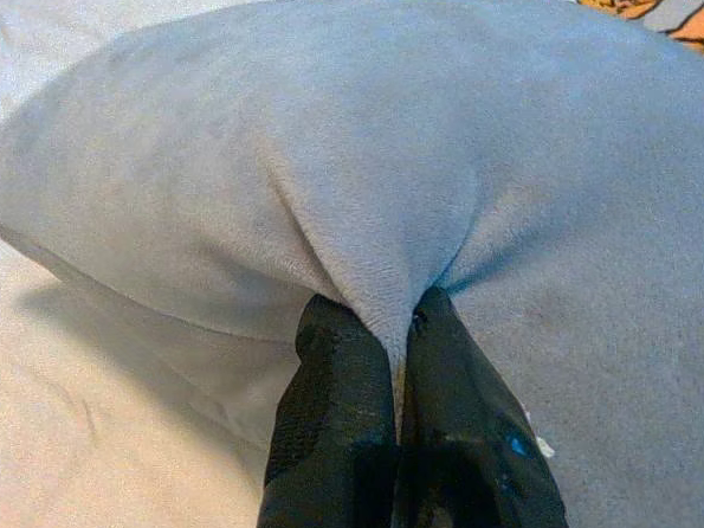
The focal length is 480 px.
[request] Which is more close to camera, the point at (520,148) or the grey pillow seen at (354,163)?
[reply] The grey pillow seen at (354,163), it seems.
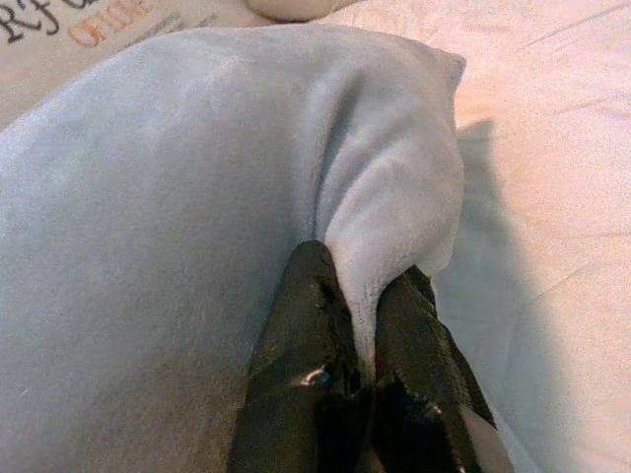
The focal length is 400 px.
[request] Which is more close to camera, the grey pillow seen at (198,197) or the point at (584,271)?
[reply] The grey pillow seen at (198,197), it seems.
